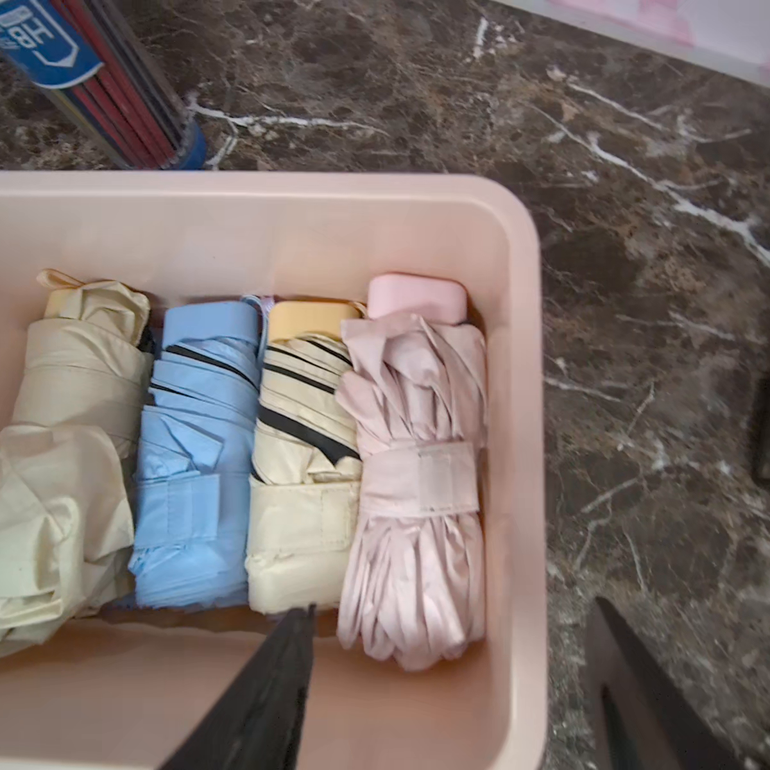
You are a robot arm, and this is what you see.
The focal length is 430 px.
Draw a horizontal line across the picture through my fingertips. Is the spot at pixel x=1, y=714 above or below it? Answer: Below.
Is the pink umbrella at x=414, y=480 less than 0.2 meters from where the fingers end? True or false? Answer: True.
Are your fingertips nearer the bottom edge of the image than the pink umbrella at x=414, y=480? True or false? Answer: True.
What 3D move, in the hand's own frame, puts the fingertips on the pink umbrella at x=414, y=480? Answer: 0.011 meters left / 0.039 meters down / 0.101 meters forward.
